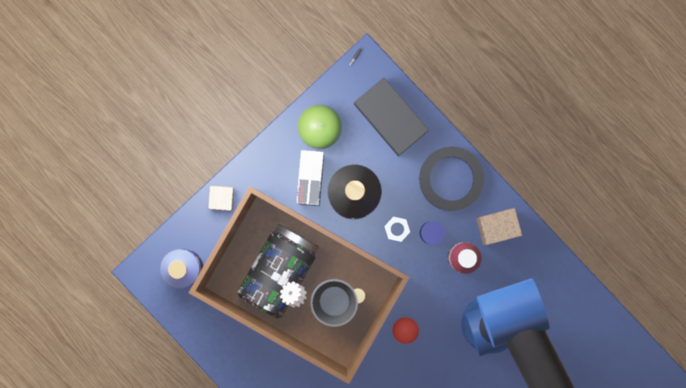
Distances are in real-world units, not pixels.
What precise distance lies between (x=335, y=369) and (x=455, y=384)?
0.280m

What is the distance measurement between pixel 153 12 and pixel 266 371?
96.2 centimetres

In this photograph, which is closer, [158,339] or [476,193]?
[476,193]

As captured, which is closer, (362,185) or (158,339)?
(362,185)

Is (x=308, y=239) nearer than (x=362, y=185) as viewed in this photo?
No

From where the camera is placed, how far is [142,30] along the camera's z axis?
12.781 ft

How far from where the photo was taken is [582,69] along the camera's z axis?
3.893m

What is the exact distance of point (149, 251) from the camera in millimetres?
3278

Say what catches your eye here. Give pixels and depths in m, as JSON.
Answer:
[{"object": "nut", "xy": [403, 234], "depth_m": 3.258}, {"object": "cube", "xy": [221, 198], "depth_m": 3.241}]

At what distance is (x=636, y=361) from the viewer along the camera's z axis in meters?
3.273

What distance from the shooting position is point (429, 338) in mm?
3275

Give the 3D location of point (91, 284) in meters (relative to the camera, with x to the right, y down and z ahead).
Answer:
(-0.519, 0.186, 3.885)

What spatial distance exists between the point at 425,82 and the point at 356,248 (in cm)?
90.6

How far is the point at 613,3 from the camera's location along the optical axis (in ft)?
12.783

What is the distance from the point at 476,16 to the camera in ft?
12.781

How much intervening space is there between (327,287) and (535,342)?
69.1cm

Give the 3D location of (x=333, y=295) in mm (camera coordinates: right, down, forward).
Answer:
(-16, 177, 3269)

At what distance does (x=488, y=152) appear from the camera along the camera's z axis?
389.0 centimetres
